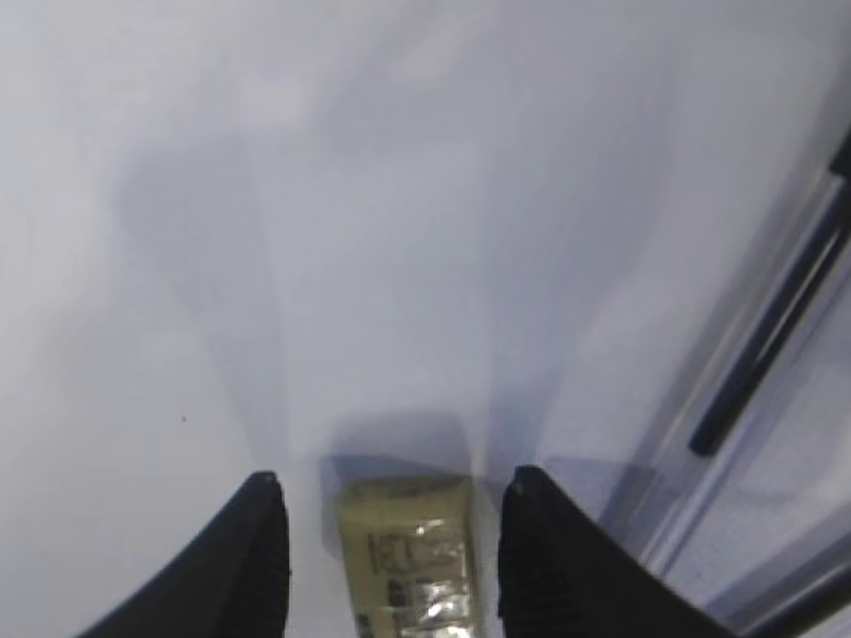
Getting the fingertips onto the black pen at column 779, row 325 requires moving 2.3 in right, 1.1 in up and 0.0 in forward.
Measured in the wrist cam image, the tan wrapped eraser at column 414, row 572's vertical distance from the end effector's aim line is 0.5 in down.
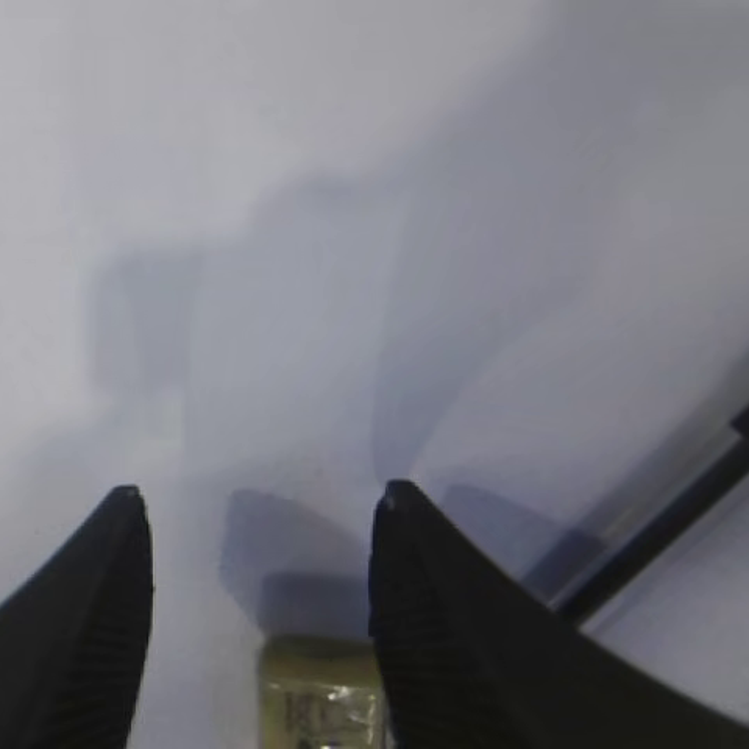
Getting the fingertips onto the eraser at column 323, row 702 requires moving 0.5 in right, 1.5 in down and 0.2 in back.
